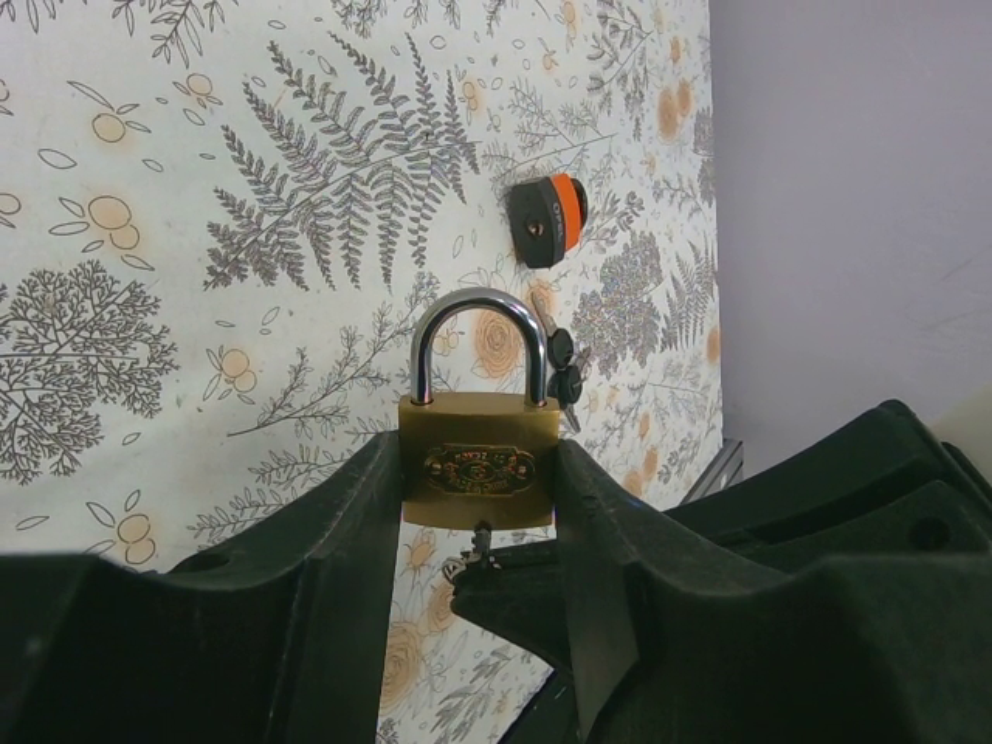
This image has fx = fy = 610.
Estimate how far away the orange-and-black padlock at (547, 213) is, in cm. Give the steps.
Physical span ~ 4.3 cm
Edge pixels: (540, 179), (558, 261)
Span in the image = sqrt((558 - 540)**2 + (261 - 179)**2) = 84 px
Distance = focal length * physical span / span in the image = 610 * 4.3 / 84 = 31.2 cm
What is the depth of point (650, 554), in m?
0.074
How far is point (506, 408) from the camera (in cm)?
13.8
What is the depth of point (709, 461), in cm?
63.2
